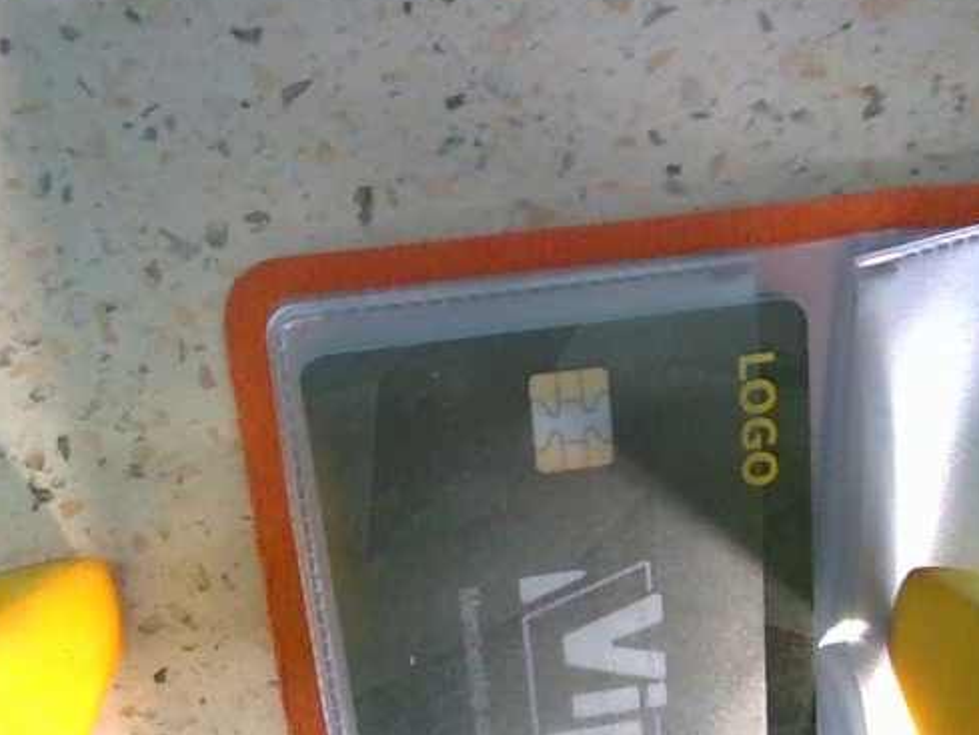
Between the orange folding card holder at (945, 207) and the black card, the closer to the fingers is the black card.
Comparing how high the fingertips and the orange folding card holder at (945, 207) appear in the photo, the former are lower.
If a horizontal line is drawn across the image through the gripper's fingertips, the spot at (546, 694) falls below it.
